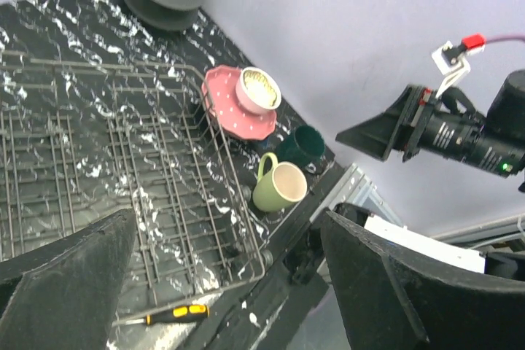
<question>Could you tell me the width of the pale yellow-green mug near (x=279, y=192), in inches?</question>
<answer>4.0 inches</answer>
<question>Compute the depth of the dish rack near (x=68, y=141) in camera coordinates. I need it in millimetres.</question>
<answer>559 millimetres</answer>
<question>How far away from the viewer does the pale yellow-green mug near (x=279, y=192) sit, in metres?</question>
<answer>0.591 metres</answer>
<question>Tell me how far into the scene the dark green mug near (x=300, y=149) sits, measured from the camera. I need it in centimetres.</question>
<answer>69.9 centimetres</answer>
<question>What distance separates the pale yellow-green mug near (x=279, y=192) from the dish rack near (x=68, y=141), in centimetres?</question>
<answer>39.2 centimetres</answer>
